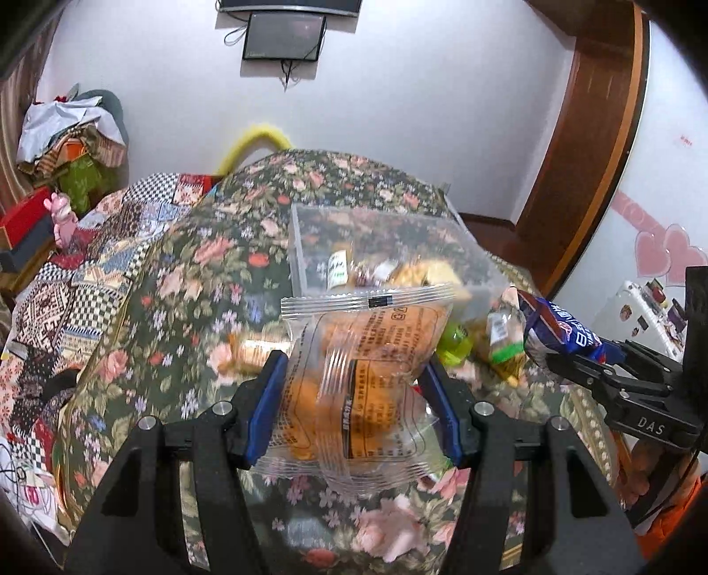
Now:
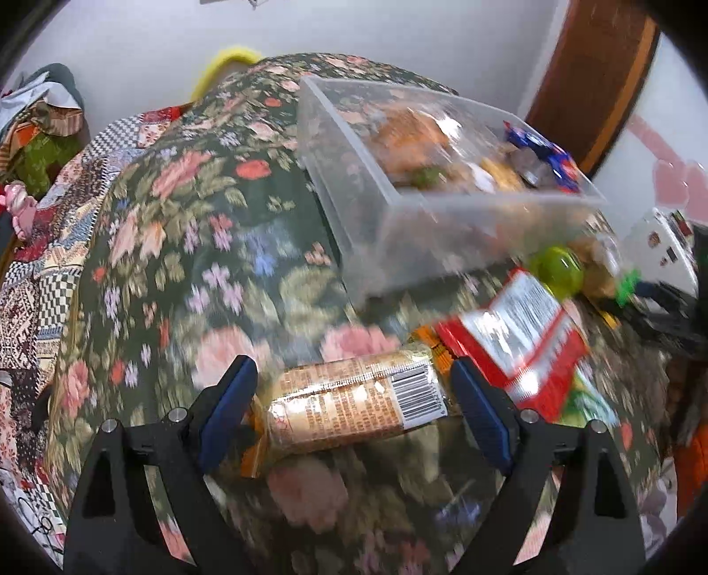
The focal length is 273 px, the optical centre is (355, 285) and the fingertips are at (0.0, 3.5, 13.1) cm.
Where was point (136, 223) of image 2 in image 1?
[182, 276]
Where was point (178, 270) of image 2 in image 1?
[208, 309]
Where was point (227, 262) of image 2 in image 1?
[236, 311]
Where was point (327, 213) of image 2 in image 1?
[294, 294]
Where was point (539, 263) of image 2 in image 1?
[442, 334]
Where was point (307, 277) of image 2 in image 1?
[277, 327]
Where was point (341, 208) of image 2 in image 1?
[298, 293]
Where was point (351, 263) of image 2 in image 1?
[297, 322]
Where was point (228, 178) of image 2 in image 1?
[243, 263]
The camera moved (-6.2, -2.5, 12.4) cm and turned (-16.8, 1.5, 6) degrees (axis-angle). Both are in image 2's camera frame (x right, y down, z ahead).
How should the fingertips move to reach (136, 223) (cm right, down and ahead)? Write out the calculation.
In image 1: (182, 276)
Lens distortion: too large to triangulate
Depth by eye ≈ 16.7 cm
Right of the camera ≈ -18.1 cm
Down from the camera ≈ -5.1 cm
From the fingertips = (right, down, depth) - fingertips = (-18.1, -5.1, 16.7) - (0.0, 3.5, 13.1) = (-18.1, -8.6, 3.6) cm
Between the fingers? no
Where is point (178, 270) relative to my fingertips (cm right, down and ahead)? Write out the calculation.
In image 1: (208, 309)
Lens distortion: too large to triangulate
Depth by eye ≈ 13.9 cm
Right of the camera ≈ -10.7 cm
Down from the camera ≈ -0.9 cm
From the fingertips = (right, down, depth) - fingertips = (-10.7, -0.9, 13.9) - (0.0, 3.5, 13.1) = (-10.7, -4.4, 0.8) cm
Between the fingers? no
